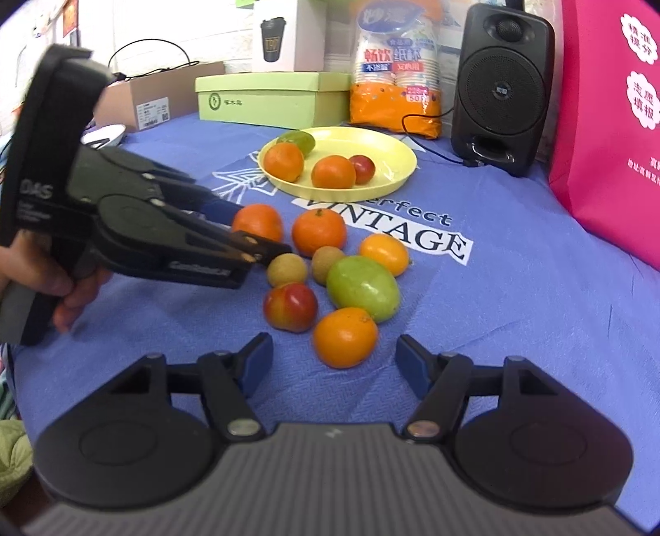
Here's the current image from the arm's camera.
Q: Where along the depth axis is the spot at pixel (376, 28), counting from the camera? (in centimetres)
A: 37.2 cm
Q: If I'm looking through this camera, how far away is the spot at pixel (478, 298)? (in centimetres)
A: 20.0 cm
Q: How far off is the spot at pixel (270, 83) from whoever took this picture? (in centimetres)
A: 42.0 cm
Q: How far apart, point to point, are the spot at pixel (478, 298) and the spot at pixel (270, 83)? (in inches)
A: 17.0 in
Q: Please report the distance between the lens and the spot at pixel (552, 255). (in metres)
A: 0.235 m
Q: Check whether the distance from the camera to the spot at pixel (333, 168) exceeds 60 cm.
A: nope
